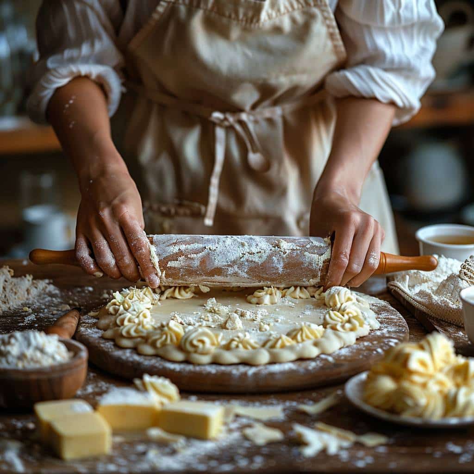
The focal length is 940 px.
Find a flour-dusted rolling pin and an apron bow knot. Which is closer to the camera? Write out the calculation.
Flour-dusted rolling pin: at (243, 260), depth ≈ 106.9 cm
Apron bow knot: at (220, 152), depth ≈ 128.2 cm
Depths: 106.9 < 128.2
Closer to the camera: flour-dusted rolling pin
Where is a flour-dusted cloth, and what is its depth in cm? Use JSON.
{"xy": [434, 290], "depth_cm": 111.5}
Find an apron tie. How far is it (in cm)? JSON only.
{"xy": [220, 131], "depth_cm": 127.9}
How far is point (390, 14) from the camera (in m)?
1.190
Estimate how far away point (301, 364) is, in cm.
92.9
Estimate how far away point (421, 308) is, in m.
1.083
